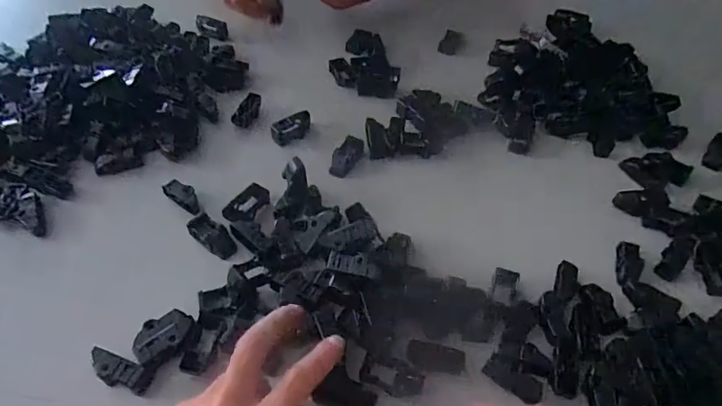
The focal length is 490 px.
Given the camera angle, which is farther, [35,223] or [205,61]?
[205,61]

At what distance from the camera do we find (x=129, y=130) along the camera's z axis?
1.720 feet

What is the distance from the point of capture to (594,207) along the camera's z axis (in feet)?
1.714

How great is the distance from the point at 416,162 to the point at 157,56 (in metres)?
0.340

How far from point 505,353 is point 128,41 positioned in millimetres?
560

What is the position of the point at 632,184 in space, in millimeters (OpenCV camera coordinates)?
(290, -19, 524)

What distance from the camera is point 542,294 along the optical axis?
438mm

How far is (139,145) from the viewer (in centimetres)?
52.1

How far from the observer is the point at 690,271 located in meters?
0.468

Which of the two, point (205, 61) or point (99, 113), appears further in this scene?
point (205, 61)

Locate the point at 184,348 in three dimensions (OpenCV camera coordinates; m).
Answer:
(-0.141, 0.116, 0.391)

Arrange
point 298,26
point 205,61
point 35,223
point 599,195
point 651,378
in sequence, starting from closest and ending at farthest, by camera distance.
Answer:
point 651,378, point 35,223, point 599,195, point 205,61, point 298,26

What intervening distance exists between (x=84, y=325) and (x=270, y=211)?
11.11 inches

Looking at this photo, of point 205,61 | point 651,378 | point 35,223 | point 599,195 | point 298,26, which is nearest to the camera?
point 651,378

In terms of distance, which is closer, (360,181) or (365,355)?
(365,355)

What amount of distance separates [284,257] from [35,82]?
1.229ft

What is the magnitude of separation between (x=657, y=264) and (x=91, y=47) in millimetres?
669

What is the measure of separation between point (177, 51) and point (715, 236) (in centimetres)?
63.9

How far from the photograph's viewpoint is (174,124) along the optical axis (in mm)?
538

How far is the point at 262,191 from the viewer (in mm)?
496

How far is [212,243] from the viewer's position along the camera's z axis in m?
0.461

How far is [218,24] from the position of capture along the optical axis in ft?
2.199

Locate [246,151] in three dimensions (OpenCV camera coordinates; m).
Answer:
(-0.127, -0.057, 0.542)
